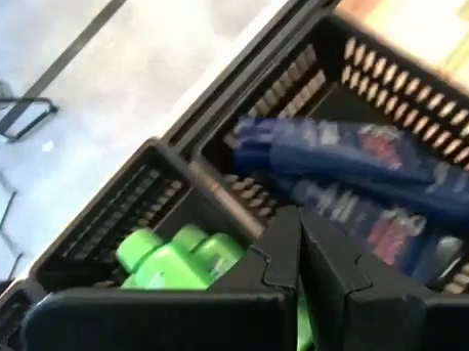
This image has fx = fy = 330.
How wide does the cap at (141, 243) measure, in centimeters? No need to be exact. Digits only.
2

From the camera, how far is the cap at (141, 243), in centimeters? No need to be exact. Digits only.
18

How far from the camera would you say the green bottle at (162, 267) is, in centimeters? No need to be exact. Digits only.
17

